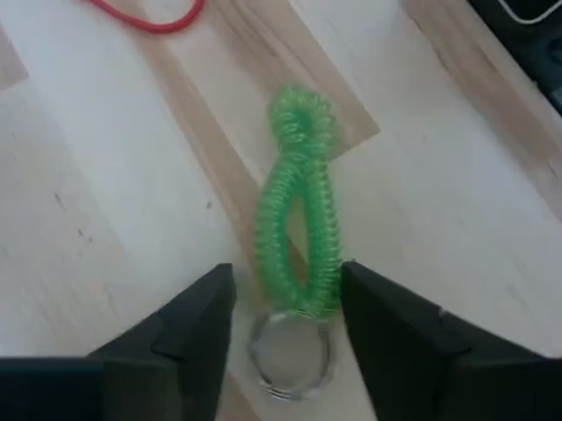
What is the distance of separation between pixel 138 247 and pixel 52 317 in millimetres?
31

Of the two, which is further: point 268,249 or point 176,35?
point 176,35

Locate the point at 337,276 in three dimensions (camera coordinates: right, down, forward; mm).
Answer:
(15, 18, 102)

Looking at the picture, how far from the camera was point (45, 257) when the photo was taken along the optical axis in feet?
0.347

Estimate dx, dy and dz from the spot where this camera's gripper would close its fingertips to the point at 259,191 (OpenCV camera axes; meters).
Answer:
(-0.009, -0.026, 0.005)

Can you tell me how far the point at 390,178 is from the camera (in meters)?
0.119

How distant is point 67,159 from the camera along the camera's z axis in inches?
4.39

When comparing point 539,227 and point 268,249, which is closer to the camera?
point 268,249

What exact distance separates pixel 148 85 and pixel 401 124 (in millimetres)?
81

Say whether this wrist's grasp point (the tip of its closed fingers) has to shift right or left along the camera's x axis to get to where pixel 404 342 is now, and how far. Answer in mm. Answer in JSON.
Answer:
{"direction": "right", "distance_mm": 20}

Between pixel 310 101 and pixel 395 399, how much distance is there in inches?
3.29

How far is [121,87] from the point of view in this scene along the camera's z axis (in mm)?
117

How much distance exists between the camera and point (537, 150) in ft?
0.409

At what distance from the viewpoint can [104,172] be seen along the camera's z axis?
0.367 ft

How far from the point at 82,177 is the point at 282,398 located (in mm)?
87

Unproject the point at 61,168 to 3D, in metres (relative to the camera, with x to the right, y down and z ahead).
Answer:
(-0.067, -0.013, 0.111)

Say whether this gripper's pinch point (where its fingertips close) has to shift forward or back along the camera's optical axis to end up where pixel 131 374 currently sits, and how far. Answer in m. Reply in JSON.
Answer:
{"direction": "back", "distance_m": 0.072}

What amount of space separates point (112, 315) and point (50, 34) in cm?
9.3

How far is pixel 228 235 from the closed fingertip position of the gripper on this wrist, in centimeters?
2.2

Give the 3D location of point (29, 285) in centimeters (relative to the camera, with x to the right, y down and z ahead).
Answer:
(-7.3, 2.2, 10.4)

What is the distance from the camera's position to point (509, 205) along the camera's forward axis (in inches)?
4.74

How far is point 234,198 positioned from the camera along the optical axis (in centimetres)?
11.4

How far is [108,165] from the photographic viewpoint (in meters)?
0.112

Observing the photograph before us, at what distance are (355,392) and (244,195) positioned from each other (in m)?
0.064
